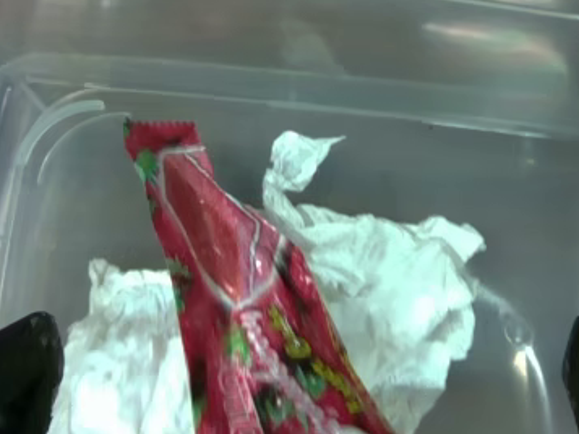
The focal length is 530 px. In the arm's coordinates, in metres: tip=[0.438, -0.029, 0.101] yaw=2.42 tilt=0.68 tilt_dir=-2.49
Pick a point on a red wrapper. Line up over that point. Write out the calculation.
Red wrapper: at (276, 384)
Going straight down, the gripper lands at: (278, 314)
Error right in the picture ≈ 0.000 m
Error up in the picture ≈ -0.018 m
Picture right, in the arm's axes = (cos(yaw), sin(yaw)) = (cos(2.42), sin(2.42)) = (-0.751, 0.661)
Picture up, in the arm's axes = (-sin(yaw), cos(yaw)) = (-0.661, -0.751)
Move = error right × picture right + error up × picture up = 0.000 × (-0.751, 0.661) + (-0.018) × (-0.661, -0.751) = (0.012, 0.014) m
Goal = tip + move = (0.438, -0.029) + (0.012, 0.014) = (0.450, -0.015) m
Distance to move = √(0.012² + 0.014²) = 0.018 m
Already lined up (within 0.02 m)? 0.018 < 0.02, so yes
